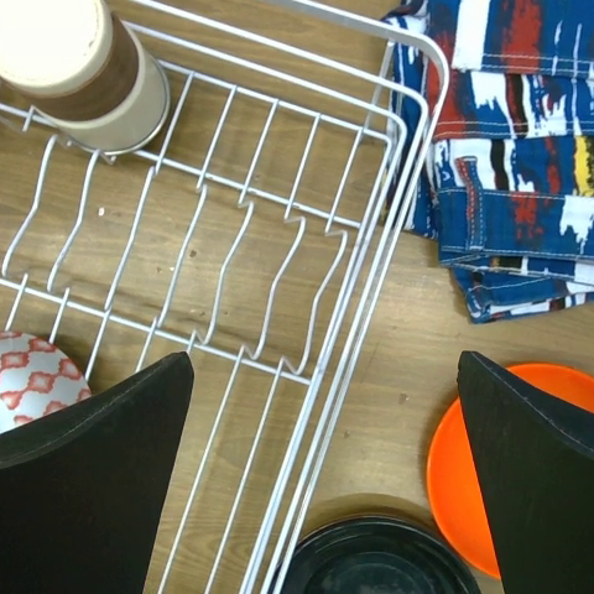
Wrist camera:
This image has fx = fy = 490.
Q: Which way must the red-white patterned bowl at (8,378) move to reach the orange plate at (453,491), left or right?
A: right
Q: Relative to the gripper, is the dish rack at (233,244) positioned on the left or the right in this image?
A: left
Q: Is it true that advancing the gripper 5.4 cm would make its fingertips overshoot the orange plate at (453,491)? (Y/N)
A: Y
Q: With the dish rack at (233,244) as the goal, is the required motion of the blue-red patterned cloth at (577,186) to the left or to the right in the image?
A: left
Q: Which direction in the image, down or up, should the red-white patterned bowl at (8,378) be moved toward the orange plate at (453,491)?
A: down
